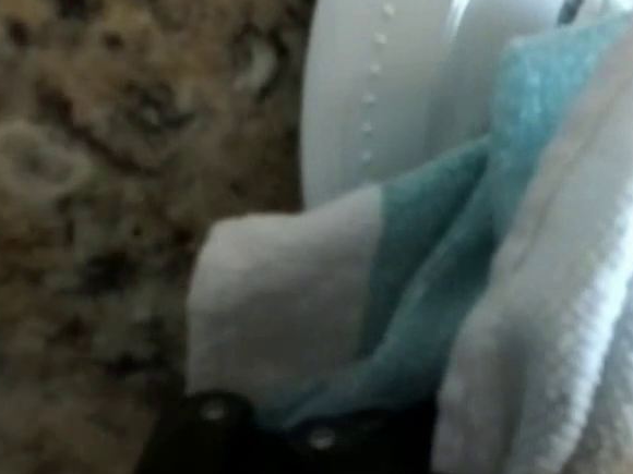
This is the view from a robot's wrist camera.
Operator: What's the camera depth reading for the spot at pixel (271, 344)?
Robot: 13.0 centimetres.
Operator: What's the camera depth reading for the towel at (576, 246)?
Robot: 9.8 centimetres.
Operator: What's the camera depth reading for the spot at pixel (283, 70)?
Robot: 13.9 centimetres.
